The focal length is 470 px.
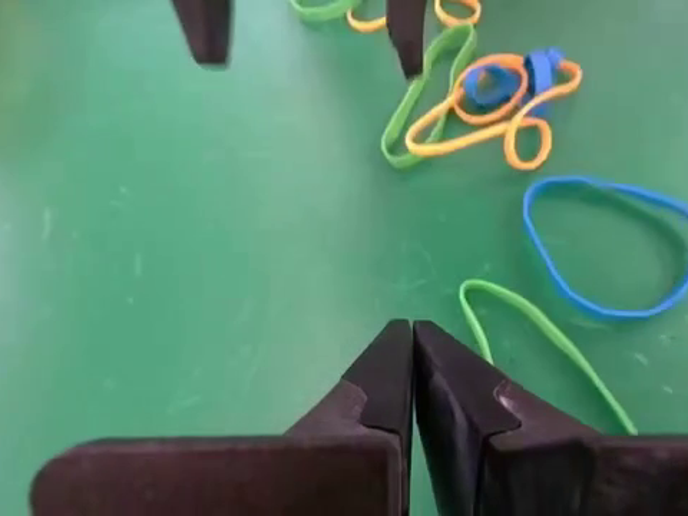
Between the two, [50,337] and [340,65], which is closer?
[50,337]

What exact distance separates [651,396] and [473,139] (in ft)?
0.355

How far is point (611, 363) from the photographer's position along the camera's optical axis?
0.477 feet

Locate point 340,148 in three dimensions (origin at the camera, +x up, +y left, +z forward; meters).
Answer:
(0.049, 0.001, 0.208)

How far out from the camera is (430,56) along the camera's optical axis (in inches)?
8.37

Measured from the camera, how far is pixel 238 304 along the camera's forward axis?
0.187m

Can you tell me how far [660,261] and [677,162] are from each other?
0.141ft

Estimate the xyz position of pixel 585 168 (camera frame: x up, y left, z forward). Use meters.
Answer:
(0.035, -0.094, 0.176)

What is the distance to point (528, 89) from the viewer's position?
0.187 m

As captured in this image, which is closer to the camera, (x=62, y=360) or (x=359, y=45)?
(x=62, y=360)

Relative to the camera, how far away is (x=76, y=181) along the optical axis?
0.238 meters

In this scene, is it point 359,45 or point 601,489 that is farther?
point 359,45

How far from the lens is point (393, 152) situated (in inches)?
7.84

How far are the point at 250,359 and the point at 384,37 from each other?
0.548 ft

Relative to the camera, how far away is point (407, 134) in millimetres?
191

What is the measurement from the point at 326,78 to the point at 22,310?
0.574ft

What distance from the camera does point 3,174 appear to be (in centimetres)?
25.2
